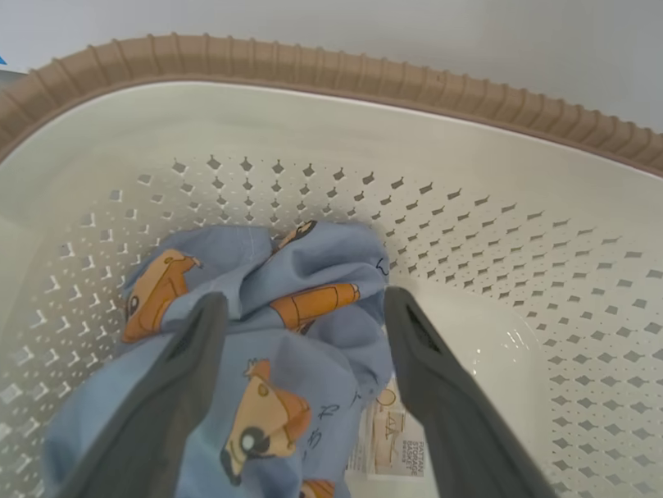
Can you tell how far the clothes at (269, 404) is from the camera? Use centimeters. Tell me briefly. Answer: The range from the camera to the clothes at (269, 404) is 12.8 cm.
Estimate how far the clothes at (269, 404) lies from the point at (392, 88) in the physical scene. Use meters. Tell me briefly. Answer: As the crow flies, the point at (392, 88) to the clothes at (269, 404) is 0.106 m.
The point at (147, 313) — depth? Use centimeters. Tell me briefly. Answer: The range from the camera to the point at (147, 313) is 16.5 cm.
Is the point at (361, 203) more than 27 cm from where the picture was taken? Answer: Nope.
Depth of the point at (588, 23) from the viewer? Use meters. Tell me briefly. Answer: Relative to the camera, the point at (588, 23) sits at a depth of 0.156 m.
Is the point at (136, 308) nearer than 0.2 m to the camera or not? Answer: Yep.
